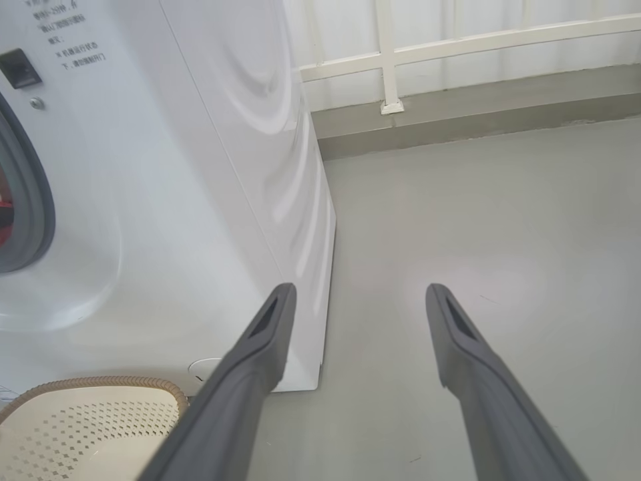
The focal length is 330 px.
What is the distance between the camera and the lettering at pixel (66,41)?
20.2 cm
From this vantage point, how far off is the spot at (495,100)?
100.2 cm
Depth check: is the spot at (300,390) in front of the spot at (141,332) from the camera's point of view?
no
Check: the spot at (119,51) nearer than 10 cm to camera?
no
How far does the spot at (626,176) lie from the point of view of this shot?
69.3 cm
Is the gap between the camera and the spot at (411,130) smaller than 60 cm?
no
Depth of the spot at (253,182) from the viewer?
34.3 cm
